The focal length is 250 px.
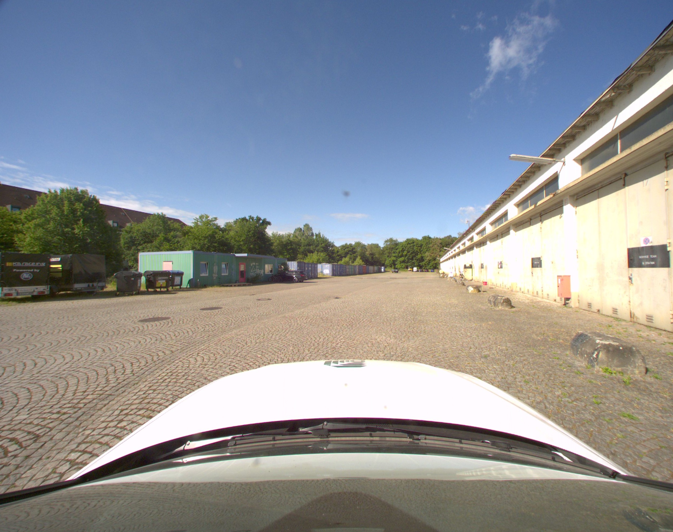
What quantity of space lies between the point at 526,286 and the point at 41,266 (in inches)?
961

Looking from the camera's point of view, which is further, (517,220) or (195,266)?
(195,266)

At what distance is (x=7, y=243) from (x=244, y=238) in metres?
34.0

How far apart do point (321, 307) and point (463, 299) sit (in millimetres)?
6551

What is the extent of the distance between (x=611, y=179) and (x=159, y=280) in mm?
22277

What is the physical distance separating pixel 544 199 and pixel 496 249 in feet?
31.0

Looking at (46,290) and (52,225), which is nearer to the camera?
(46,290)

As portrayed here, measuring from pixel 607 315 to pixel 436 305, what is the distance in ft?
15.2

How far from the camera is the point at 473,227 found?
25.1 metres

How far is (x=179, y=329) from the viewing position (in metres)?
6.76

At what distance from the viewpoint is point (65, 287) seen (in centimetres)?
1411

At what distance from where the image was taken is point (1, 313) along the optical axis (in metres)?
9.17

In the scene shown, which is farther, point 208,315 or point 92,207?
point 92,207

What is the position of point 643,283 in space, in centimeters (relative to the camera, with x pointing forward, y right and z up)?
(574, 688, -42)

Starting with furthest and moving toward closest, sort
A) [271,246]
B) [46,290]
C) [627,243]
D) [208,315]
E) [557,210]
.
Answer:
[271,246]
[46,290]
[557,210]
[208,315]
[627,243]

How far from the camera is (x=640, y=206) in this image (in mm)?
5750

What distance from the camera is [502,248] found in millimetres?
16760

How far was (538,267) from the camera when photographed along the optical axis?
1117 cm

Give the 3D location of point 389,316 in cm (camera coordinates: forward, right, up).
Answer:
(799, 153, -161)

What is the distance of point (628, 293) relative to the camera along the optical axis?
6143 mm

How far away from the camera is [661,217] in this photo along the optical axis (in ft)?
17.3

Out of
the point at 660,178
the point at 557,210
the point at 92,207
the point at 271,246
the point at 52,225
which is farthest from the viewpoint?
the point at 271,246

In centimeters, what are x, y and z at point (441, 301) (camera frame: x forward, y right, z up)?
(1111, 442, -160)
